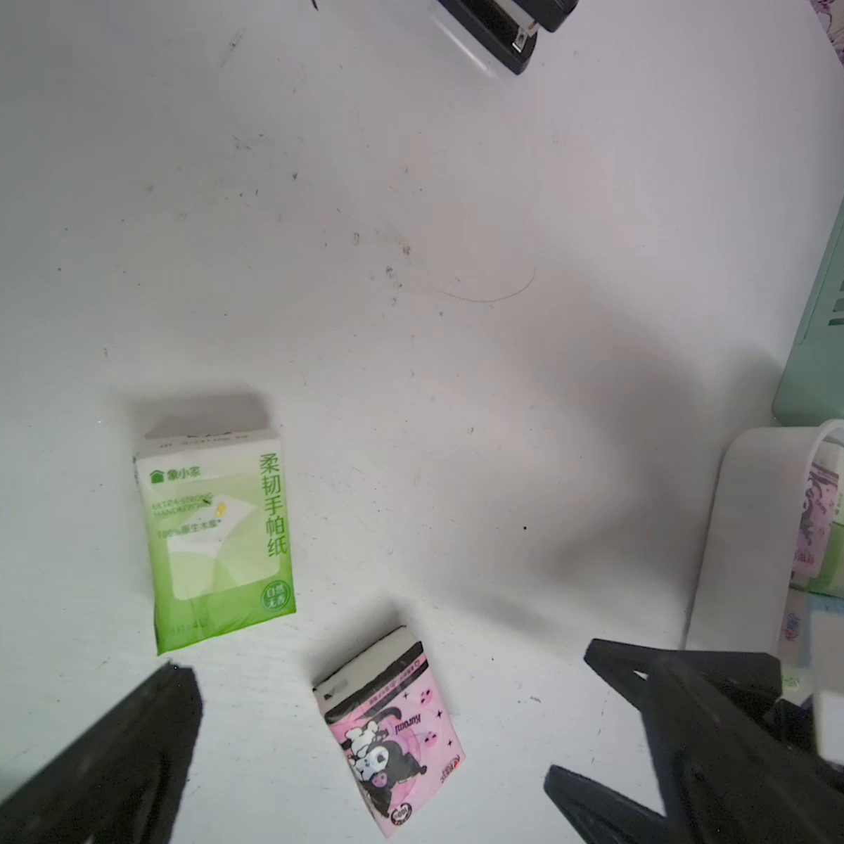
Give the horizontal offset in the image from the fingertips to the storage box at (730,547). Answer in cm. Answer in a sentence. My estimate is 22.9 centimeters right.
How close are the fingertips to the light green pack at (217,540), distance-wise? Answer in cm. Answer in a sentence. Distance is 12.0 centimeters.
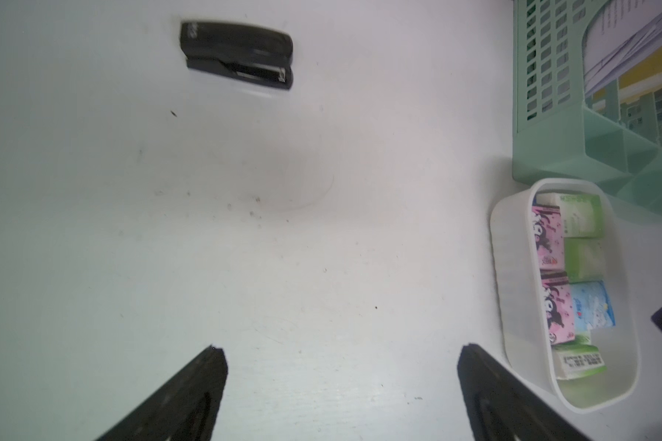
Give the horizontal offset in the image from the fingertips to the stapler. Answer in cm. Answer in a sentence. My estimate is 10.1 centimeters left.
